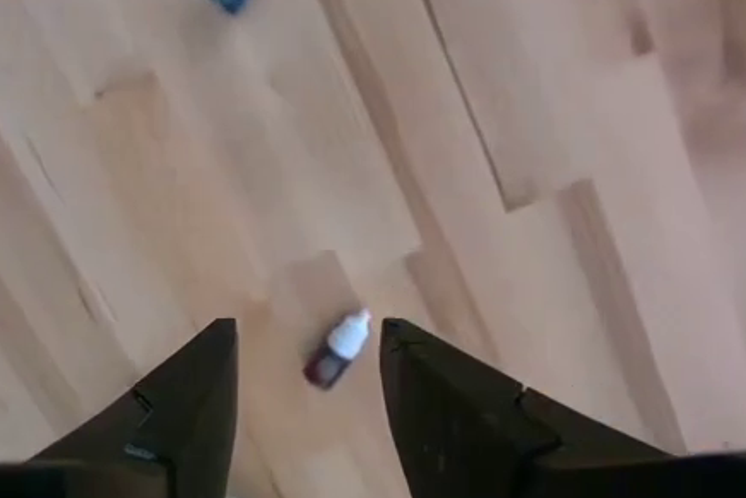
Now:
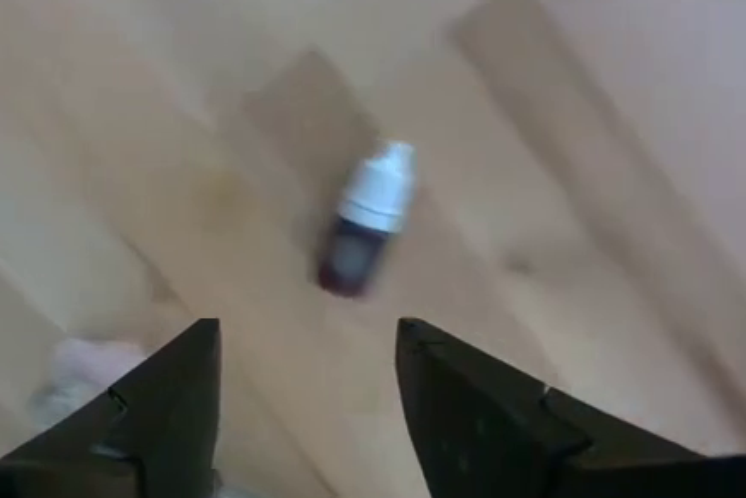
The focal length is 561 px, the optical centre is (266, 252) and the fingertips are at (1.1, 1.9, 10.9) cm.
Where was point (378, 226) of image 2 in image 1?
[347, 355]
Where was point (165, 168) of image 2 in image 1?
[233, 295]
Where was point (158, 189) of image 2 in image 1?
[225, 306]
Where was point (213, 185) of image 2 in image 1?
[258, 311]
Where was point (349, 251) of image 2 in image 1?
[329, 365]
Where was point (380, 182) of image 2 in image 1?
[353, 331]
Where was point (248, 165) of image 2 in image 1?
[282, 303]
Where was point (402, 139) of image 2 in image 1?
[369, 309]
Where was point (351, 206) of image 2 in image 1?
[334, 340]
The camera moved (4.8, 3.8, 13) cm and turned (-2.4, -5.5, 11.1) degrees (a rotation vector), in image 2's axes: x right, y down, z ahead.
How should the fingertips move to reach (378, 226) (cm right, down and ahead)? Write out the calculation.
In image 1: (347, 355)
Lens distortion: small
Corrected for the turn = (347, 355) rotated by (2.4, 5.5, -11.1) degrees = (418, 310)
Disparity in y = 310 - 226 = 84 px
Pixels from centre = 310 - 252 = 58 px
Depth = (focal length * move down - pixels from centre * move ahead) / disparity = (561 * 3.8 - 58 * 13) / 84 = (2131.8 - 754) / 84 = 1377.8 / 84 = 16.4 cm
Right of the camera = (x - centre x) * depth / focal length = (378 - 266) * 16.4 / 561 = 3.3 cm
Down from the camera = (y - centre y) * depth / focal length = (226 - 252) * 16.4 / 561 = -0.8 cm
From the fingertips = (right, down, depth) - fingertips = (3.3, -0.8, 16.4) - (1.1, 1.9, 10.9) = (2.2, -2.7, 5.5) cm
Between the fingers? no
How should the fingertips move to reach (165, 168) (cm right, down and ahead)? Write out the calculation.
In image 1: (233, 295)
Lens distortion: small
Corrected for the turn = (233, 295) rotated by (2.4, 5.5, -11.1) degrees = (293, 272)
Disparity in x = 293 - 165 = 128 px
Pixels from centre = 293 - 266 = 27 px
Depth = (focal length * move right - pixels from centre * move ahead) / disparity = (561 * 4.8 - 27 * 13) / 128 = (2692.8 - 351) / 128 = 2341.8 / 128 = 18.3 cm
Right of the camera = (x - centre x) * depth / focal length = (165 - 266) * 18.3 / 561 = -3.3 cm
Down from the camera = (y - centre y) * depth / focal length = (168 - 252) * 18.3 / 561 = -2.7 cm
From the fingertips = (right, down, depth) - fingertips = (-3.3, -2.7, 18.3) - (1.1, 1.9, 10.9) = (-4.4, -4.6, 7.4) cm
Between the fingers? no
